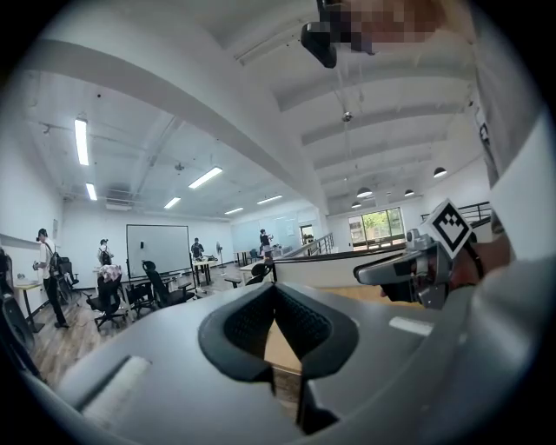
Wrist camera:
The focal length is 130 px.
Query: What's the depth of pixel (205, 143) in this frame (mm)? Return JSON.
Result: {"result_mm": 2855}
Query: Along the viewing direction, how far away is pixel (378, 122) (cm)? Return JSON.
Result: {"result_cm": 254.1}
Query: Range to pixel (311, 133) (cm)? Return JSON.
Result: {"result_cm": 327.6}
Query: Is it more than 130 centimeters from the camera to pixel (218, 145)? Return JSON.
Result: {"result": true}
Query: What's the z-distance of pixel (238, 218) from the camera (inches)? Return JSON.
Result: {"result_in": 285.4}
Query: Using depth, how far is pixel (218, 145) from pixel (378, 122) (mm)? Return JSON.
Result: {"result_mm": 4413}
